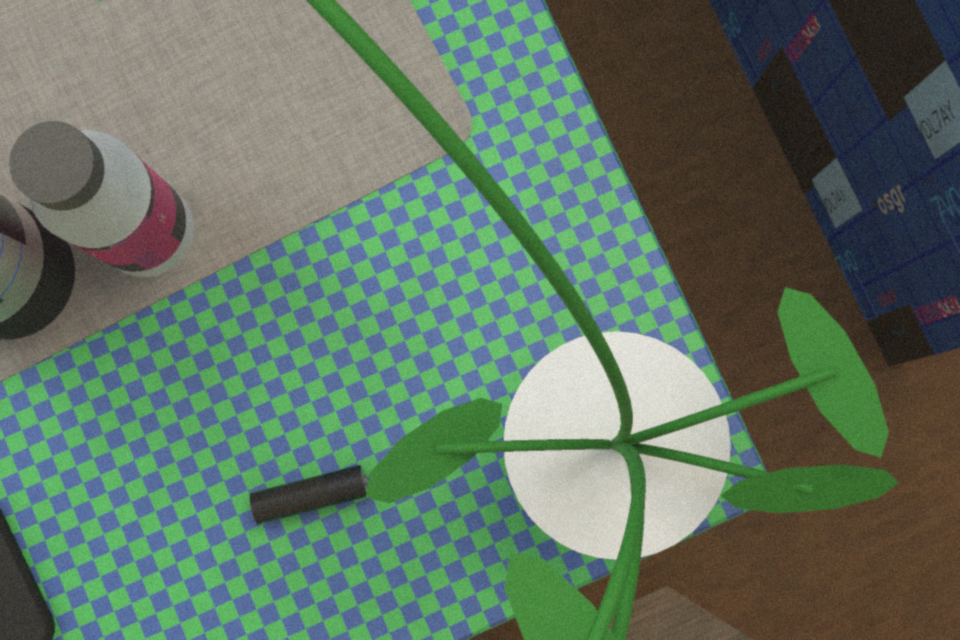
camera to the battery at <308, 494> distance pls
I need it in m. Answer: 0.523
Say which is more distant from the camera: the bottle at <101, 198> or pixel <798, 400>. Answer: pixel <798, 400>
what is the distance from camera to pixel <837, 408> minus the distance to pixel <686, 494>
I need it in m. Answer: -0.065
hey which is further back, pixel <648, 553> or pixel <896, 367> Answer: pixel <896, 367>
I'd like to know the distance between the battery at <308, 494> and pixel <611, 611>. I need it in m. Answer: 0.255
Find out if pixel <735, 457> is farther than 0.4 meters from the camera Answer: Yes
